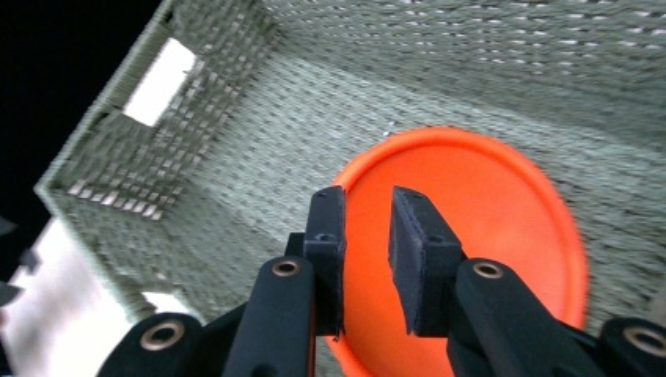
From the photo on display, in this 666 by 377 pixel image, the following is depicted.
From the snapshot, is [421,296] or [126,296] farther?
[126,296]

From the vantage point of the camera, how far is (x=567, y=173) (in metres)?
0.210

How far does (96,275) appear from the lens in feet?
0.669

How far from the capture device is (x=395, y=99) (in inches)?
11.26

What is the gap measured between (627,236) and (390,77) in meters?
0.199

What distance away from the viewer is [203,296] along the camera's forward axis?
253mm

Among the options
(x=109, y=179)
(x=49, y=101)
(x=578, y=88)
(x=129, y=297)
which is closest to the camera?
(x=129, y=297)

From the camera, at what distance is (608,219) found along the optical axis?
0.193m

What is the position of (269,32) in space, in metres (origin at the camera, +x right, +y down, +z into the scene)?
(-0.069, -0.170, 0.370)

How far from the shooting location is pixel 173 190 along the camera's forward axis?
1.193ft

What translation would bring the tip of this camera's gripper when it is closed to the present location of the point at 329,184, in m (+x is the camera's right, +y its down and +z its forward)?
(-0.012, -0.010, 0.176)

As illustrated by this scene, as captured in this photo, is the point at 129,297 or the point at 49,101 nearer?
the point at 129,297

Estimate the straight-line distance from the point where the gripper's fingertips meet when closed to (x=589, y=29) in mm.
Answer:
174

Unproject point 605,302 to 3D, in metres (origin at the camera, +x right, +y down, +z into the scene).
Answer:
(0.147, 0.061, 0.182)

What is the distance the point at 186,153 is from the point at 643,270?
0.372 meters

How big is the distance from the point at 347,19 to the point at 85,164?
0.258 m

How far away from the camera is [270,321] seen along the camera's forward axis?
54 mm

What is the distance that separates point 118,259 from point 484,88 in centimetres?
28.6

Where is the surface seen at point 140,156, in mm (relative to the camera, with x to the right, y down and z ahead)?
(-182, -31, 323)

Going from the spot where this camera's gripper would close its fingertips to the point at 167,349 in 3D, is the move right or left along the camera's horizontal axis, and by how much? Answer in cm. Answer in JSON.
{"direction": "left", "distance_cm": 3.4}

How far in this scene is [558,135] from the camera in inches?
8.64

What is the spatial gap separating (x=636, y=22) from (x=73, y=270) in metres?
0.578

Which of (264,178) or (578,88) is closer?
(578,88)

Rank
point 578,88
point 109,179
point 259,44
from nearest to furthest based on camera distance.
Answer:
point 578,88, point 109,179, point 259,44

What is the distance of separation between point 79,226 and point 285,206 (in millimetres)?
152

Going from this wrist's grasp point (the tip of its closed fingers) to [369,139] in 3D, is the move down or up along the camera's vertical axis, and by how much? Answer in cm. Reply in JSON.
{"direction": "up", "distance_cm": 4.8}

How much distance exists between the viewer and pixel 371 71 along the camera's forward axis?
1.008 ft
